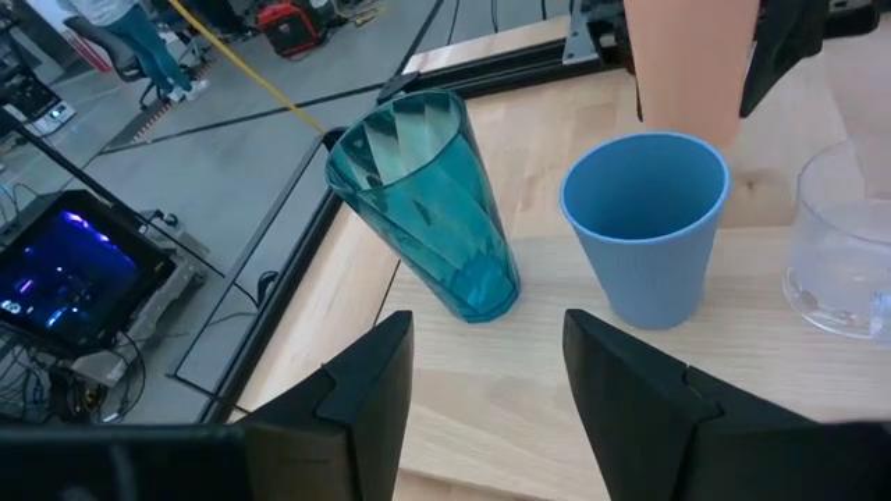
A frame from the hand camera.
(1) What's the z-distance of the teal tumbler at (425, 213) from the camera (centimetres)? Answer in a sentence.
Solution: The teal tumbler at (425, 213) appears at a camera distance of 25.0 cm.
(2) left or right of the jaws: the teal tumbler at (425, 213)
Answer in a sentence.
Solution: Compared with the jaws, the teal tumbler at (425, 213) is off to the left.
